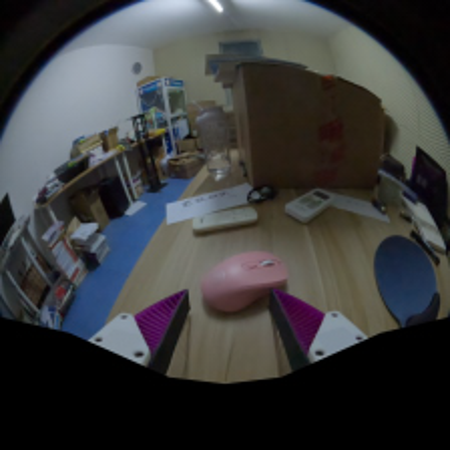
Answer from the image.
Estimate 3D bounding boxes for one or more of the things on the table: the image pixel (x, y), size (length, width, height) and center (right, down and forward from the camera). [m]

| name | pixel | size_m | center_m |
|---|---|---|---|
| pink computer mouse | [242, 280] | [0.102, 0.058, 0.038] | [0.023, 0.068, 0.202] |

